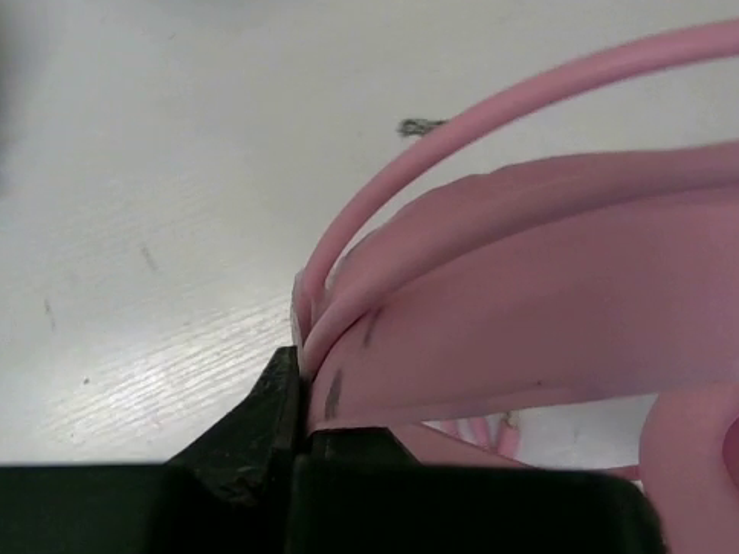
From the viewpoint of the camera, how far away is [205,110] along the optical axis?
1.128 ft

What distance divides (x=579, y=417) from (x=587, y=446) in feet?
0.056

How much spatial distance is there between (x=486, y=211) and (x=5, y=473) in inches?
3.01

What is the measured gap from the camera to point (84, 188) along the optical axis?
13.22 inches

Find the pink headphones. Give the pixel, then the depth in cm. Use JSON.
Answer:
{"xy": [587, 289], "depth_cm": 8.9}

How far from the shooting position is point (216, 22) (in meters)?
0.348

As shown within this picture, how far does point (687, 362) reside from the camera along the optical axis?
0.269 ft

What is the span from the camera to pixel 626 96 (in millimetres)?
360

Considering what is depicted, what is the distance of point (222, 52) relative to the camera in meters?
0.347

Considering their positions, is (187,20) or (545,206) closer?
(545,206)

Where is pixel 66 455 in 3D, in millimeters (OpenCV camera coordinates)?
(-170, 100, 324)

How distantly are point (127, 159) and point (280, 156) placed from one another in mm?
87

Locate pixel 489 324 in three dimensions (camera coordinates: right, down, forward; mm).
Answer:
(18, 7, 92)

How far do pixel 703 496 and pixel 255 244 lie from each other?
0.801 ft

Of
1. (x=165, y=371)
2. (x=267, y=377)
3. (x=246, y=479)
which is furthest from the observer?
(x=165, y=371)

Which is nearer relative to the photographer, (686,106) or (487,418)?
(487,418)

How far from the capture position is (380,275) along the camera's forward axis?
0.333 feet

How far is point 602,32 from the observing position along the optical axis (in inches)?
14.25
